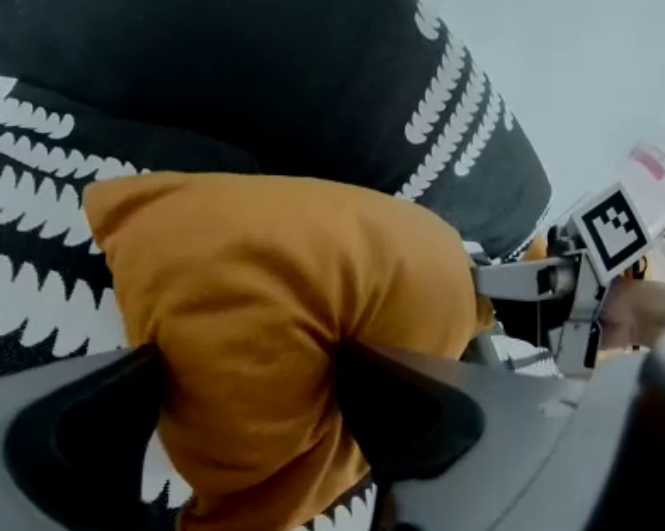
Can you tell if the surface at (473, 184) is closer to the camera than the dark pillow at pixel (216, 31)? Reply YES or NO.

NO

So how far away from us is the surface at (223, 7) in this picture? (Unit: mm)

149 millimetres

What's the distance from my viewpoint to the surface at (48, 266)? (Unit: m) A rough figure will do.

0.08 metres

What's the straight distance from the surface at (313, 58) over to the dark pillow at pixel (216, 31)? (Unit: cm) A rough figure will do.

10 centimetres

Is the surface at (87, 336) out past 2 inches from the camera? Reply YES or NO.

YES

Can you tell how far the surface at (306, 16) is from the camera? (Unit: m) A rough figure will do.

0.19 metres

